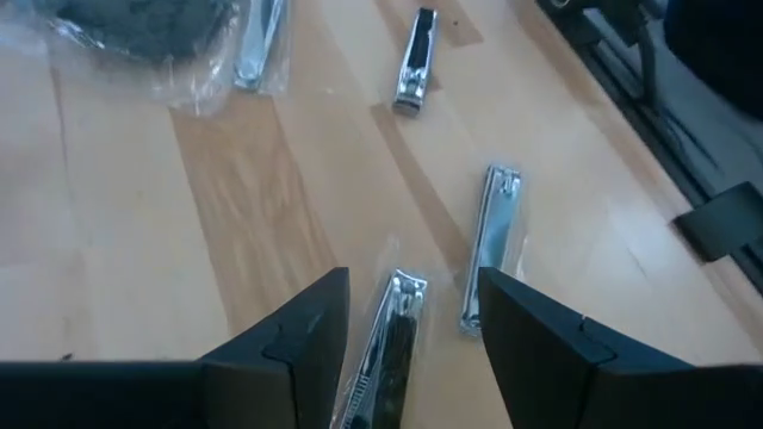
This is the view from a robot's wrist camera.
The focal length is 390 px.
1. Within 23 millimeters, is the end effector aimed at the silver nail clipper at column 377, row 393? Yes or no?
No
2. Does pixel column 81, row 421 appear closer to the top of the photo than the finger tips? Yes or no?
No
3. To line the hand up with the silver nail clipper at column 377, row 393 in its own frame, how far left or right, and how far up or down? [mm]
left by 13, down by 52
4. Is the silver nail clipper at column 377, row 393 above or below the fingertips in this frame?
Below
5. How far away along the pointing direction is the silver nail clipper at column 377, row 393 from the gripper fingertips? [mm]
12
